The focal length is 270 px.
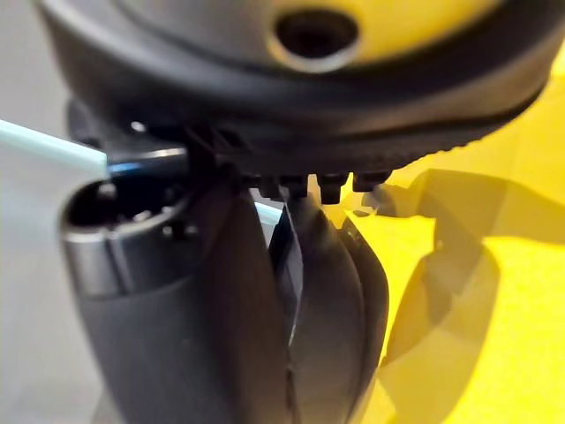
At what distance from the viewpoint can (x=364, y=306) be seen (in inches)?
4.91

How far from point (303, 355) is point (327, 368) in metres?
0.01

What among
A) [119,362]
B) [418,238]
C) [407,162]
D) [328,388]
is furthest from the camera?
[418,238]

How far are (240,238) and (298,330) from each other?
0.06 metres

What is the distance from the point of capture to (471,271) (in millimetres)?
143

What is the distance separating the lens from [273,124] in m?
0.06

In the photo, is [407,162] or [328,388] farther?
[328,388]

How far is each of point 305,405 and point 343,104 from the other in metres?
0.11

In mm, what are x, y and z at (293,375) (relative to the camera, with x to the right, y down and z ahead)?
(2, 57, 98)

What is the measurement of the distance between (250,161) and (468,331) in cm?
14.0

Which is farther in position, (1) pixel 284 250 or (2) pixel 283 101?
(1) pixel 284 250

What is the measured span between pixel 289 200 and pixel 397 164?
0.05m

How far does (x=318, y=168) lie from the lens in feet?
0.27

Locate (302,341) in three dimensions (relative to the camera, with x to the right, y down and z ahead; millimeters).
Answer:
(6, 47, 101)

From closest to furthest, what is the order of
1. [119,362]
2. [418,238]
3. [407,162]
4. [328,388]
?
1. [119,362]
2. [407,162]
3. [328,388]
4. [418,238]

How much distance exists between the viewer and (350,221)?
15.9 centimetres

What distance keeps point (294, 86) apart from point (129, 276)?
0.147ft

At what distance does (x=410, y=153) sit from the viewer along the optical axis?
2.91 inches

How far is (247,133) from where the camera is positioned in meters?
0.06

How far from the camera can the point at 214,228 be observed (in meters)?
0.06

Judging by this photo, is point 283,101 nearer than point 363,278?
Yes

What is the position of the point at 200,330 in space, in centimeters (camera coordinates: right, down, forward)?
(-1.6, 2.1, 5.1)

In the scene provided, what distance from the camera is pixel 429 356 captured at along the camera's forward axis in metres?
0.14
